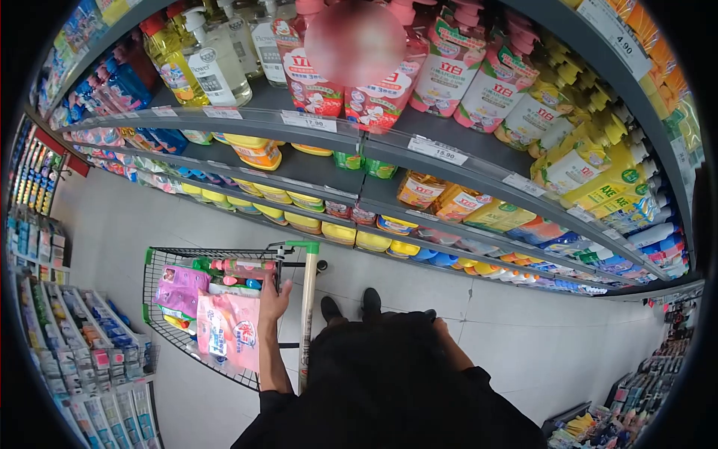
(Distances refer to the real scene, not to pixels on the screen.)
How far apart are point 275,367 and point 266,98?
0.58 meters

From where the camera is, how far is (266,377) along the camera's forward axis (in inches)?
15.33

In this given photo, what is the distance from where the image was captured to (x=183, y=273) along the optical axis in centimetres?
71.7

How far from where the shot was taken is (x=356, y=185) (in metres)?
0.70

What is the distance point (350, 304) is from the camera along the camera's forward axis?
1422 millimetres

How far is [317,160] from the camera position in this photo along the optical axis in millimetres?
705

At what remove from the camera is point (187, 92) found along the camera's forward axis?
0.33m

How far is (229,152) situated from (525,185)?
0.85 metres

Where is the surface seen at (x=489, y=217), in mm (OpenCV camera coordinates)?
(361, -10, 576)

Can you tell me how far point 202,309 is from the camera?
0.63 meters

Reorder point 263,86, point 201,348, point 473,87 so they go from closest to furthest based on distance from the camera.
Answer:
point 473,87, point 263,86, point 201,348

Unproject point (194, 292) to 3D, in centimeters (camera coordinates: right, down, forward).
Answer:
(-63.7, 27.4, 68.2)

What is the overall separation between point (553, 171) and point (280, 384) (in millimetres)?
699

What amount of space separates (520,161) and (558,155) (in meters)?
0.12

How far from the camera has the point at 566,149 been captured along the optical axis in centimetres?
27.1

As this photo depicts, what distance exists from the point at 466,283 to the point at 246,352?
141.9 centimetres

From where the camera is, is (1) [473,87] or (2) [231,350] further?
(2) [231,350]

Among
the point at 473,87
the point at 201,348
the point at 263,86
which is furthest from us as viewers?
the point at 201,348

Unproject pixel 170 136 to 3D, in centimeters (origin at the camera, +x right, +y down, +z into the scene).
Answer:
(-75.2, -33.1, 63.1)

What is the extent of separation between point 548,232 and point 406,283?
1003mm

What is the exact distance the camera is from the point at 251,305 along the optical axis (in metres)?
0.70
